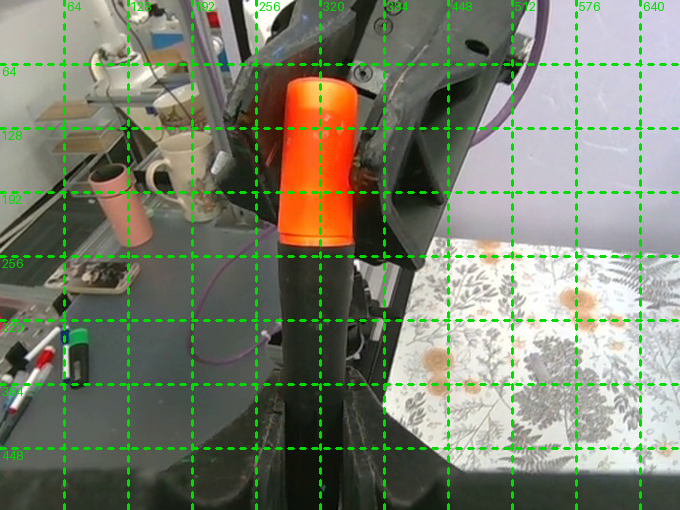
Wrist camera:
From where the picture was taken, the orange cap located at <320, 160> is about 10.0 cm away.
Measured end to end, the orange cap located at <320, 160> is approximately 3.3 cm.
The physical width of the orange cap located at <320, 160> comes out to 1.4 cm.
